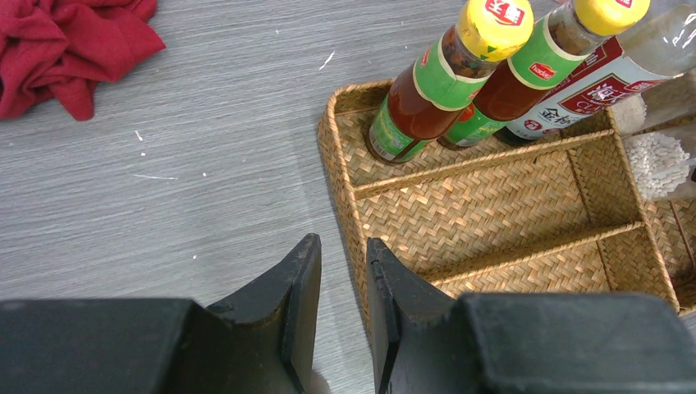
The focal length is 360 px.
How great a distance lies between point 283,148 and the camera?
0.329 m

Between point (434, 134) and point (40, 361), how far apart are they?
24.4cm

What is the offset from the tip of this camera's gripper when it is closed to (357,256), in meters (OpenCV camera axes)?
(0.010, 0.028, 0.134)

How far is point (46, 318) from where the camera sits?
33mm

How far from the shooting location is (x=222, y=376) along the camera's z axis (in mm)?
43

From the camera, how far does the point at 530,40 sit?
0.209 meters

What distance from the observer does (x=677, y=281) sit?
36.4 cm

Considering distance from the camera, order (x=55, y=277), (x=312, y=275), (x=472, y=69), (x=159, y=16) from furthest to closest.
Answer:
(x=159, y=16) > (x=55, y=277) > (x=472, y=69) > (x=312, y=275)

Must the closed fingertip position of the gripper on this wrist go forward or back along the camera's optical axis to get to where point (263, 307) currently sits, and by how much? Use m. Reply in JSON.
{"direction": "back", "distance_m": 0.076}

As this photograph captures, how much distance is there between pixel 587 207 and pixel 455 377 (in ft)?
1.314

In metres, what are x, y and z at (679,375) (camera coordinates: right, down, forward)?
(0.028, 0.015, 0.030)

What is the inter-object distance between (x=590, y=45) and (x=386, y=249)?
16.9cm

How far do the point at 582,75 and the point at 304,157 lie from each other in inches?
8.82

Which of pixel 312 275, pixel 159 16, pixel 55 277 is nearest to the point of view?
pixel 312 275

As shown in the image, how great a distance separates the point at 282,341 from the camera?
0.213ft

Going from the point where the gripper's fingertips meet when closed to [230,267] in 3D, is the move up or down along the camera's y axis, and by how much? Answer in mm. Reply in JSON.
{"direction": "down", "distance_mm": 41}

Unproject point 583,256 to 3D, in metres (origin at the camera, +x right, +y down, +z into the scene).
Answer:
(0.239, 0.058, 0.355)

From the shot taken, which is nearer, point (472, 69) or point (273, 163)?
point (472, 69)

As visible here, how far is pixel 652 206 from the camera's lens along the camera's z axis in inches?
14.69

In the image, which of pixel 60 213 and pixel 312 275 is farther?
pixel 60 213

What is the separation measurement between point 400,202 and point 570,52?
180mm

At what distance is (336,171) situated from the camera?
0.288m

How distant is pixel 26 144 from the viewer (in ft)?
0.977

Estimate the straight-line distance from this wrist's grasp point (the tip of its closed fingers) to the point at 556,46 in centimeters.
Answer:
16.5

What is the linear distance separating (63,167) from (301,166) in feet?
0.664

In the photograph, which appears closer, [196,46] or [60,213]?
[60,213]

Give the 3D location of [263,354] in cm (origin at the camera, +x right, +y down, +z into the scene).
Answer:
(-1.3, 2.4, 5.4)
